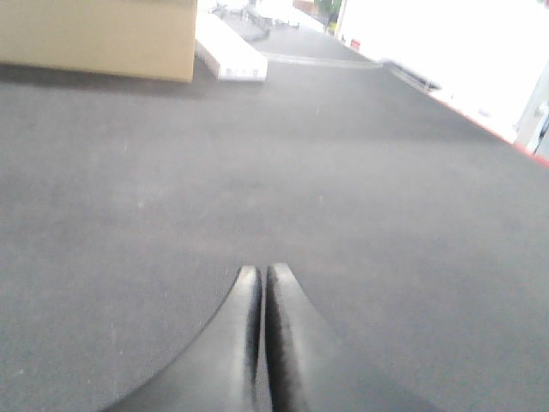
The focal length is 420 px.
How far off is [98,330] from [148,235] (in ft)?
0.499

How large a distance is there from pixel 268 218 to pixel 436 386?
0.956 feet

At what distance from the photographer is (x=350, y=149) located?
0.872 metres

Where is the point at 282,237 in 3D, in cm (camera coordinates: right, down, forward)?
(2.4, 6.8, 57.3)

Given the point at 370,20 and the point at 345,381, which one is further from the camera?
the point at 370,20

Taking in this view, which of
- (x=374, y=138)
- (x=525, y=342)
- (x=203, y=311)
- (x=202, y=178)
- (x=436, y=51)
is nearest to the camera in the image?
(x=203, y=311)

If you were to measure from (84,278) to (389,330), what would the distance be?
1.079 feet

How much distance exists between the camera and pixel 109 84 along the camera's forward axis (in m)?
0.961

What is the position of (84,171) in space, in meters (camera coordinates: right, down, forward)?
(-0.268, -0.024, 0.634)

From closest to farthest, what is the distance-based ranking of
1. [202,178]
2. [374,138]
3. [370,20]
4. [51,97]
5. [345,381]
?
[345,381] < [202,178] < [51,97] < [374,138] < [370,20]

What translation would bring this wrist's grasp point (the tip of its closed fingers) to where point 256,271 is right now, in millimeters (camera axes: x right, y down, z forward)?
(-3, -8, -10)

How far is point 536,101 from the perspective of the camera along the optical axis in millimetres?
1048

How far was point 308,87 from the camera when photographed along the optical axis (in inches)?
47.55

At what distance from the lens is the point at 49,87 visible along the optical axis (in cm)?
89.0

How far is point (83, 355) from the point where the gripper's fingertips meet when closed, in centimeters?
32.0

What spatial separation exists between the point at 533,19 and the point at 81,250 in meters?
1.142

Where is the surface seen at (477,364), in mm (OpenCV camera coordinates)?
(218, 182, 440)

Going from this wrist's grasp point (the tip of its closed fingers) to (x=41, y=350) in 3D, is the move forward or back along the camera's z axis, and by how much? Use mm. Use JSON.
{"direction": "forward", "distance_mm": 249}

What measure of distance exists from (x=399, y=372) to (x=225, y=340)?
39.5cm

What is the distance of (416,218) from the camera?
2.217ft

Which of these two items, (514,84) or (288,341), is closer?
(288,341)

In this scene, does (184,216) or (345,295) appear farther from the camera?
(184,216)

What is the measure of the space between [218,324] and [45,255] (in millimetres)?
449

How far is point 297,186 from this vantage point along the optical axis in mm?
700

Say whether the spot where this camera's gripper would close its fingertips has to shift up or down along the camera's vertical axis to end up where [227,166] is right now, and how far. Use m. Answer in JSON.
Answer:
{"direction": "up", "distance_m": 0.064}

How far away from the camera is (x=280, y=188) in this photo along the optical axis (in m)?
0.685

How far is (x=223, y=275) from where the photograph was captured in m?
0.488
